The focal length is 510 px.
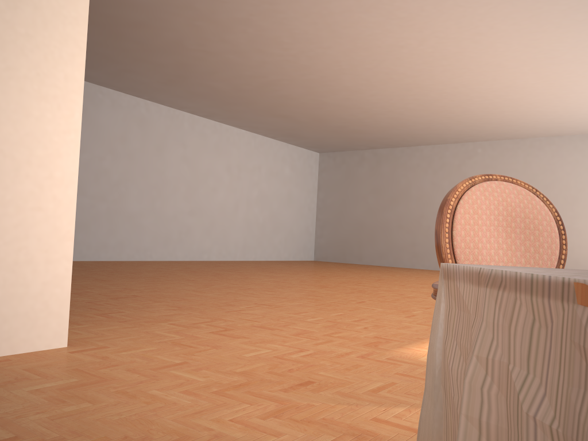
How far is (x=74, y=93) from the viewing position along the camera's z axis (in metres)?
3.03

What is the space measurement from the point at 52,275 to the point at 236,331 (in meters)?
1.40

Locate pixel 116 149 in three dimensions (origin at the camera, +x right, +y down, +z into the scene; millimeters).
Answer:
(-4182, -1834, 12021)

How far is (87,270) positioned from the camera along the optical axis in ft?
29.2

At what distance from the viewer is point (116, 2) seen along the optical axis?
7.35 m

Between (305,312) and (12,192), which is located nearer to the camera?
(12,192)

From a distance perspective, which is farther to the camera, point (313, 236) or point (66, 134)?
point (313, 236)

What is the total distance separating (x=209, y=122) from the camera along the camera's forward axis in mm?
14416

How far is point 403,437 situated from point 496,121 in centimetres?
1255

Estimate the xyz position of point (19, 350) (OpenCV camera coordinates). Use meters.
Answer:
(-1.52, 0.68, 2.82)

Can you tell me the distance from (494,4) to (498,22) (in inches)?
23.1

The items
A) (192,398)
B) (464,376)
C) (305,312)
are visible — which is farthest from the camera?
(305,312)

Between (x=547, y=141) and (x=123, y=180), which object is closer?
(x=123, y=180)

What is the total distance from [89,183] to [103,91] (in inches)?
85.3

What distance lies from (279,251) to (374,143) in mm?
4759

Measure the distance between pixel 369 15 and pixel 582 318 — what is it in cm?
753

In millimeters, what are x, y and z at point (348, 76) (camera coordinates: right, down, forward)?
(1071, -2972, 10046)

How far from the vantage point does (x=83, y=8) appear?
10.1 ft

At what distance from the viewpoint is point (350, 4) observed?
23.1ft

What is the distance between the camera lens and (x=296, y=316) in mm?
4763

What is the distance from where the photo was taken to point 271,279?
8990 mm

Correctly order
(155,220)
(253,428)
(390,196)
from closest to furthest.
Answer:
(253,428)
(155,220)
(390,196)

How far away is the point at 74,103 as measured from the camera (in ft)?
9.96
